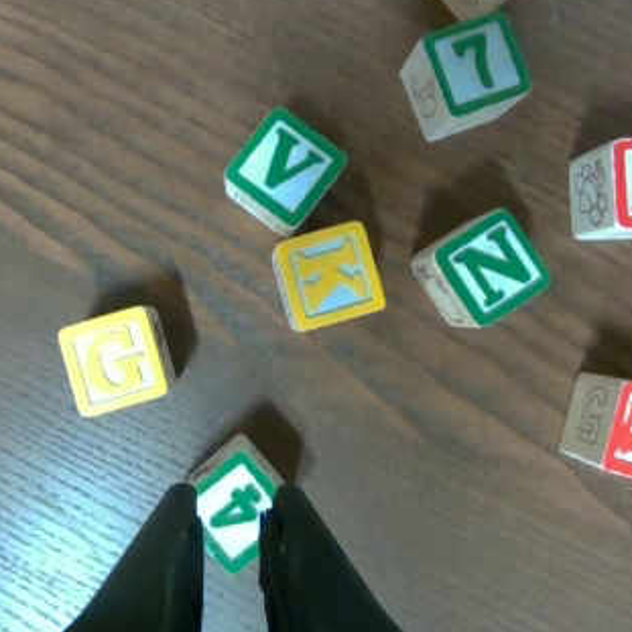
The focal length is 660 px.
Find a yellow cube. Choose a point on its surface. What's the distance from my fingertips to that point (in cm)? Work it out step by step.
Where the fingertips would meet: pixel (221, 523), depth ~ 9.5 cm
Yellow cube: pixel (330, 281), depth ~ 21.4 cm
Ahead = object depth - fingertip depth = 21.4 - 9.5 = 11.9 cm
Right of the fingertips ~ 3.4 cm
Down from the fingertips ~ -3.6 cm
Straight-line distance = sqrt(ahead**2 + right**2 + down**2) = sqrt(11.9**2 + 3.4**2 + (-3.6)**2) = 12.9 cm
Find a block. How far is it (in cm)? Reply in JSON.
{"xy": [464, 74], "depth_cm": 21.6}
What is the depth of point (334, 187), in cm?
24.6
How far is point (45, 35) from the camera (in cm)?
25.1
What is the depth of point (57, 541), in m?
0.24
